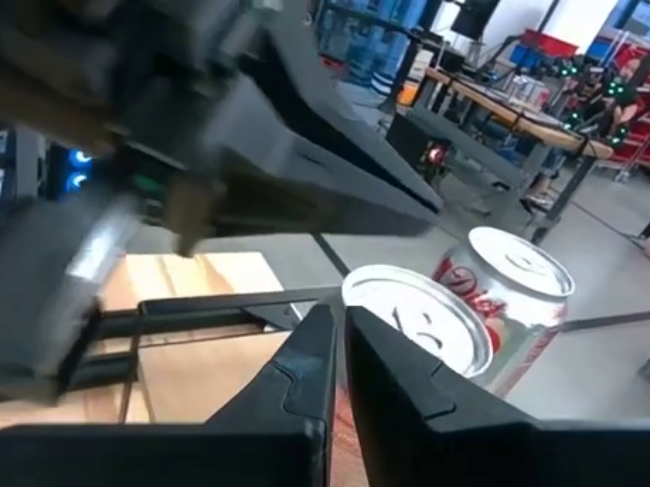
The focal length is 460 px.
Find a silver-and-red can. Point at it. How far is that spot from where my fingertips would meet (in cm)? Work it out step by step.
Where the fingertips would meet: at (349, 327), depth ~ 10.9 cm
Silver-and-red can: at (500, 273), depth ~ 20.7 cm
Forward = object depth - fingertip depth = 20.7 - 10.9 = 9.8 cm
Right of the fingertips ~ 7.8 cm
Down from the fingertips ~ -0.7 cm
Distance = sqrt(forward**2 + right**2 + down**2) = sqrt(9.8**2 + 7.8**2 + (-0.7)**2) = 12.5 cm
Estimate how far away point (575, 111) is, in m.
2.929
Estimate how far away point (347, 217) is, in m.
0.141
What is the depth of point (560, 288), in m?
0.215
